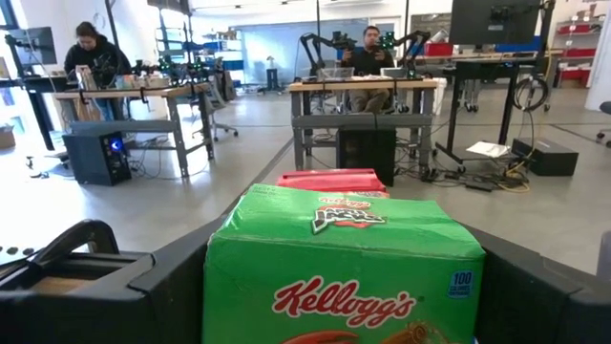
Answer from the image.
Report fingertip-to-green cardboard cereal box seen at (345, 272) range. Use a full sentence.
The green cardboard cereal box seen at (345, 272) is located 3.4 centimeters from the end effector's fingertips.
